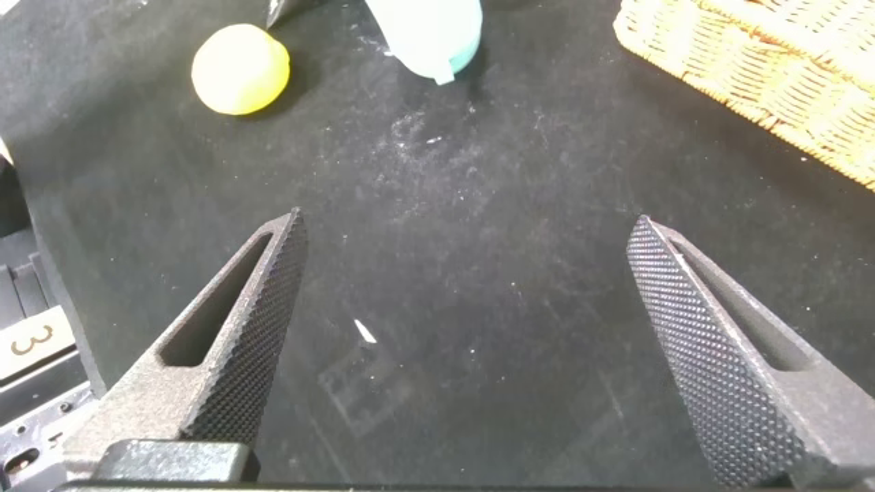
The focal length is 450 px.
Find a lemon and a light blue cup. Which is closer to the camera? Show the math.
Lemon: at (241, 69), depth ~ 36.2 cm
Light blue cup: at (429, 28), depth ~ 30.3 cm
Depths: 30.3 < 36.2
Closer: light blue cup
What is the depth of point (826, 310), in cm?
23.1
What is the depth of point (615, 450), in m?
0.24
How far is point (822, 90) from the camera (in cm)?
22.7
